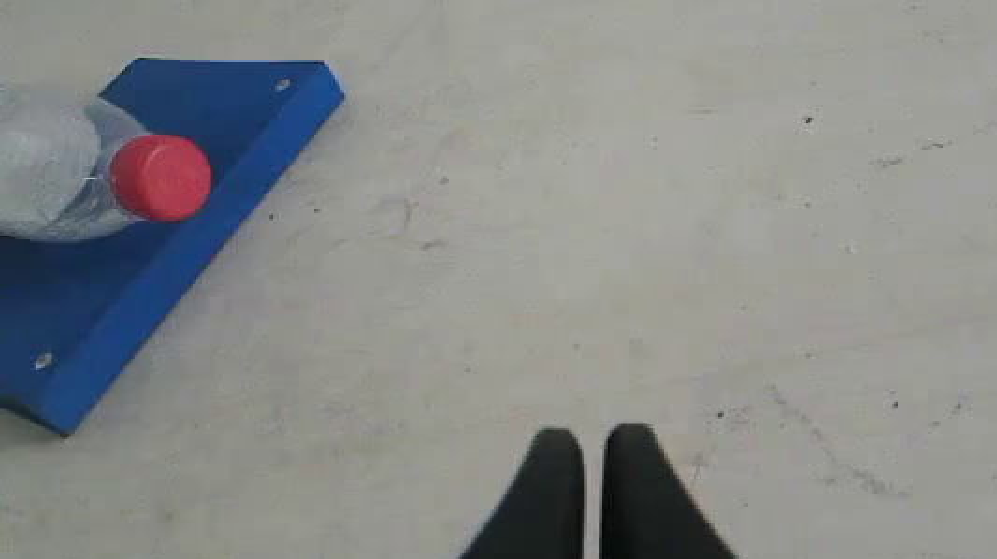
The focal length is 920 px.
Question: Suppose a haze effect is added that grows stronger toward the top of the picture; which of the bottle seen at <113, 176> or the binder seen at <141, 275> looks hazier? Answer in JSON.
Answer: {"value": "the bottle"}

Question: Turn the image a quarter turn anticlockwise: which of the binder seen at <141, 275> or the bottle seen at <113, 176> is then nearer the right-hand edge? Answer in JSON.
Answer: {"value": "the binder"}

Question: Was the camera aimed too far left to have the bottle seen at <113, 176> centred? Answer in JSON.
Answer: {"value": "no"}

